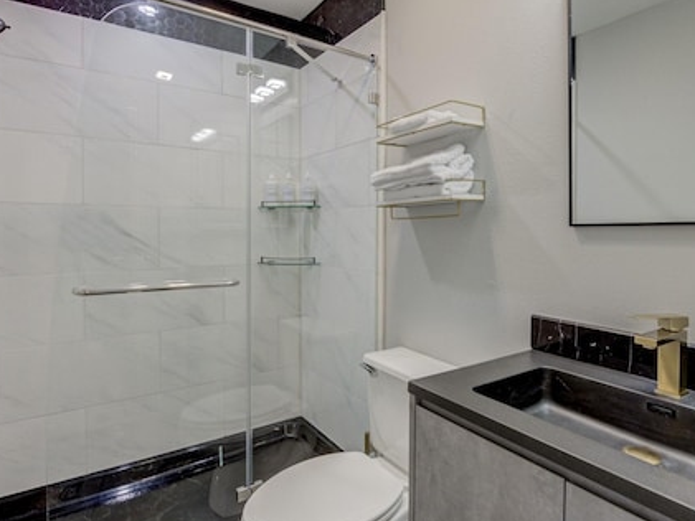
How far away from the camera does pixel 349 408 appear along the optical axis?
2150mm

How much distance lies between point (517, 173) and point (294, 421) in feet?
5.79

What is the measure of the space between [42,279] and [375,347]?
58.3 inches

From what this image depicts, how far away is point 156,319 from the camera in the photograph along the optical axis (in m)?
2.17

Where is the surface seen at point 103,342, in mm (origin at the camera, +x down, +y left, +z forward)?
(366, 1114, 2101)

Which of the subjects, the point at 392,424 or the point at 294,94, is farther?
the point at 294,94

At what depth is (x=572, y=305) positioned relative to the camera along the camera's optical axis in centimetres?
116

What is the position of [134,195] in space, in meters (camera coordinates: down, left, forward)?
(-0.31, 0.97, 2.06)

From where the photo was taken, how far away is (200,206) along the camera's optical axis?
218cm

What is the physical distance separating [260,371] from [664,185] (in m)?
1.95

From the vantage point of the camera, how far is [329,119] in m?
2.17

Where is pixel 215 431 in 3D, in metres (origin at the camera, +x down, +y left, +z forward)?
(0.83, 0.64, 2.24)

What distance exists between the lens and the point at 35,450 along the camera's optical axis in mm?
2028

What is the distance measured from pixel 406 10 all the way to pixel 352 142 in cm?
61

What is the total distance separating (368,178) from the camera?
6.43ft

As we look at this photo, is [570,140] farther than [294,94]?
No

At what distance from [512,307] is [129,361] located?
1776mm

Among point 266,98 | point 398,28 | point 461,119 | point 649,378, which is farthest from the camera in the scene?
point 266,98

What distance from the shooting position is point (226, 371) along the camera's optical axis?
7.47 feet

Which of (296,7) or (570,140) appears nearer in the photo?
(570,140)

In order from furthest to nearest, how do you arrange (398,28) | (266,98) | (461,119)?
(266,98) → (398,28) → (461,119)

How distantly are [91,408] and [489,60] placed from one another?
2232 millimetres

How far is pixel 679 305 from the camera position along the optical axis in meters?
0.94
